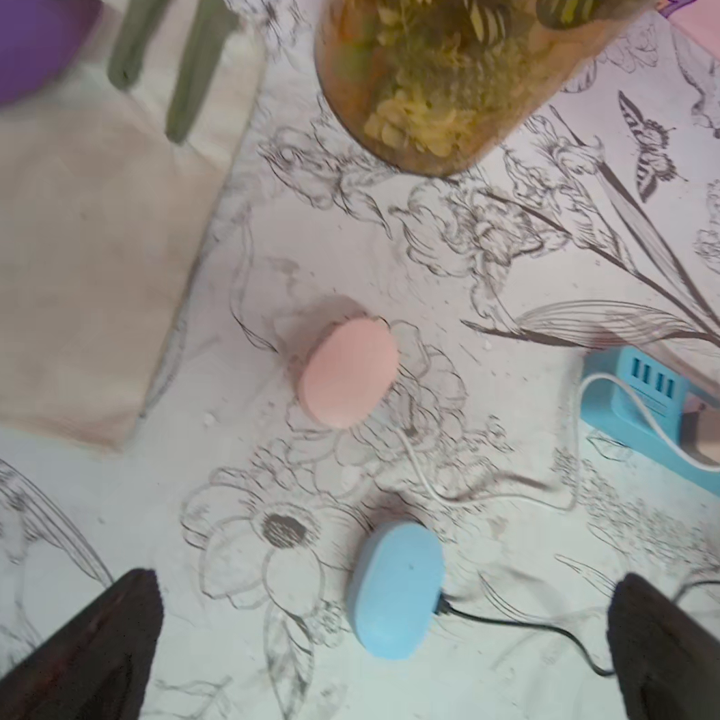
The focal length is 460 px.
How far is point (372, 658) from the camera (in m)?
0.240
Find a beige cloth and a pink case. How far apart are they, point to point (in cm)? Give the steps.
Beige cloth: at (21, 257), depth ≈ 21.2 cm
Pink case: at (352, 380), depth ≈ 23.9 cm
Difference across the image ≈ 15.9 cm
Depth difference = 23.9 − 21.2 = 2.7 cm
Straight-line distance = √(difference across the image² + depth difference²) = √(15.9² + 2.7²) = 16.1 cm
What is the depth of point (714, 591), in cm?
33.1
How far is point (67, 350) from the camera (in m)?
0.213
